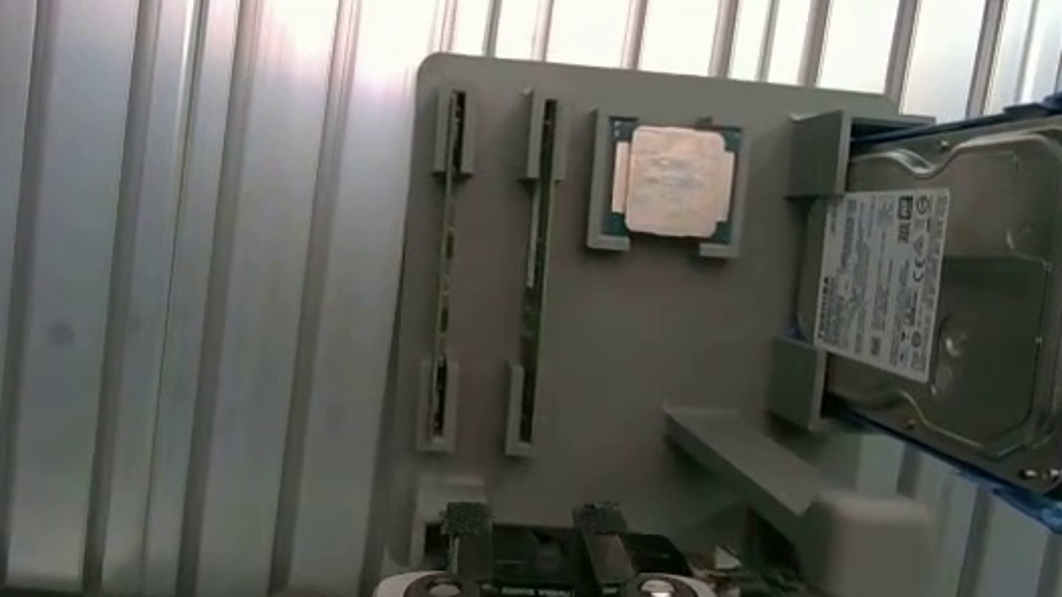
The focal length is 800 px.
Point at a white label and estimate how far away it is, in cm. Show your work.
Position in the image: (881, 251)
Endpoints: (871, 364), (890, 191)
Size in the image = √((890 - 871)² + (364 - 191)²) = 174 px
Actual size ≈ 6.1 cm
Distance from the camera = focal length · actual size / size in the image = 800 · 6.1 / 174 = 28.0 cm
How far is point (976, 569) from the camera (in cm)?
37.1
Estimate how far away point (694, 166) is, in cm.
32.1
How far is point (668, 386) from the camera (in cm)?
34.1
